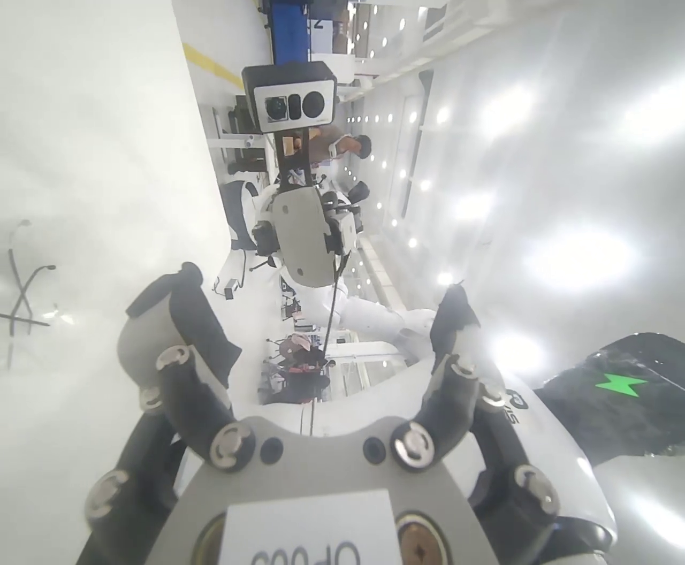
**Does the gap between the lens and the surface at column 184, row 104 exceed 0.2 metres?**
yes

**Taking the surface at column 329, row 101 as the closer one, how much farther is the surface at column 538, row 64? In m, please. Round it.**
Roughly 3.2 metres.

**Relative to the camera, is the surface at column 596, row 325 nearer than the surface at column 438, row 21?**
yes

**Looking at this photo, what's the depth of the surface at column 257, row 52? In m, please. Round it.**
Around 3.9 metres.

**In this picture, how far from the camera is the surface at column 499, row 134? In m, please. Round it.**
About 3.9 metres from the camera.

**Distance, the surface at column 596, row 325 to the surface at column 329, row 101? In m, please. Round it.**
approx 4.6 metres

